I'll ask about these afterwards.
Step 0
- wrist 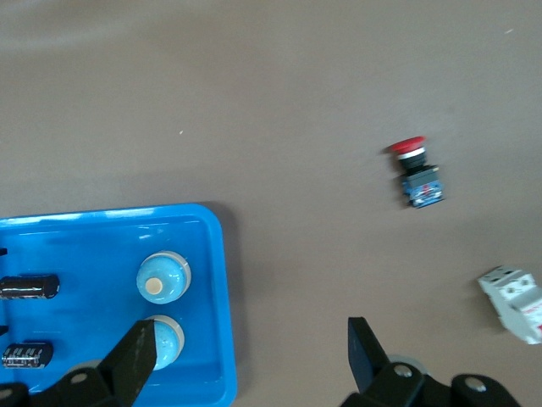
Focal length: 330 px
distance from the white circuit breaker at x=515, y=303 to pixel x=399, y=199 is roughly 165 mm
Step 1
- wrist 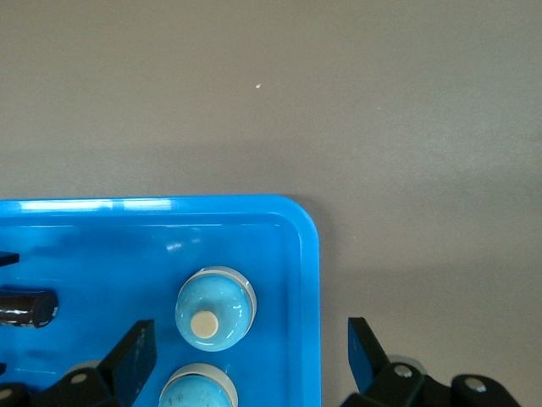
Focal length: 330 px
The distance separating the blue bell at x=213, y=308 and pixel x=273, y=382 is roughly 94 mm.
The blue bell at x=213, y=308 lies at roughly 237 mm from the camera.
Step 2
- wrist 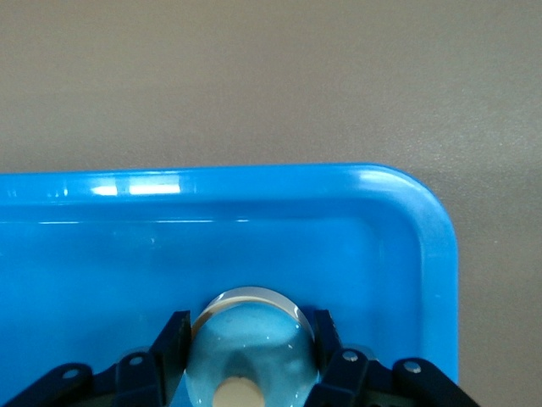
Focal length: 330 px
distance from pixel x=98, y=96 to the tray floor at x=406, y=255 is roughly 172 mm
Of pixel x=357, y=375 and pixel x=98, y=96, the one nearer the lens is pixel x=357, y=375.
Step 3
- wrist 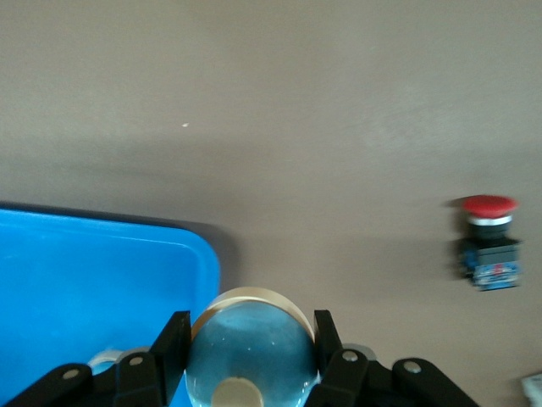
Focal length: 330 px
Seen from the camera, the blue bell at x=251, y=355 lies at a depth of 128 mm.
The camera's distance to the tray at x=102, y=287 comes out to 319 mm.
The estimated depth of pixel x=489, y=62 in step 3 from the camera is 275 mm.
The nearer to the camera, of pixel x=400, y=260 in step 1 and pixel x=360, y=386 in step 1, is pixel x=360, y=386 in step 1.
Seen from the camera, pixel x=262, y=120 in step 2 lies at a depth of 163 mm.
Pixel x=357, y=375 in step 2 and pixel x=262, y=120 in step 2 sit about 118 mm from each other.
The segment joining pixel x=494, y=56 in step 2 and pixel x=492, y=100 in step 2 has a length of 20 mm.
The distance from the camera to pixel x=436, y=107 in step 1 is 256 mm.
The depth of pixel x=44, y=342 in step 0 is 435 mm.
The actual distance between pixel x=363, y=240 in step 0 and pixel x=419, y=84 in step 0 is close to 199 mm.
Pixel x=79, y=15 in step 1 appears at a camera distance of 277 mm.
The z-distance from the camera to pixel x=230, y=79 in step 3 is 284 mm.
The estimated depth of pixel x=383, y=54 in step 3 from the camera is 276 mm.
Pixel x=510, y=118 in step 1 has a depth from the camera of 252 mm.
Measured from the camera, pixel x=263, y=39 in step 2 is 162 mm away.
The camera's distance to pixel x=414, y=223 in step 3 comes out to 302 mm.
